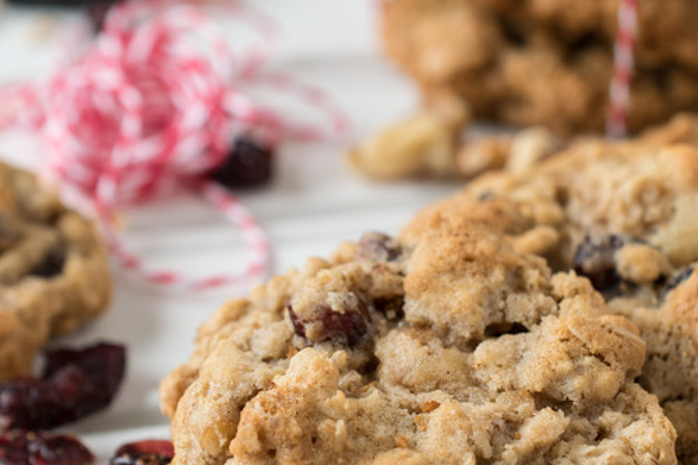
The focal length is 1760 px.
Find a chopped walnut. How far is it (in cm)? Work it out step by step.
Position in the image: (411, 148)
Opposite edges: (352, 164), (458, 134)
Apparent size = √((458 - 352)² + (164 - 134)²) = 110 px
Actual size ≈ 2.0 cm
Distance = focal length × actual size / apparent size = 1760 × 2.0 / 110 = 32.0 cm
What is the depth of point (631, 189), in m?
0.253
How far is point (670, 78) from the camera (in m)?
0.319
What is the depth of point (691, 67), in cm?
31.7
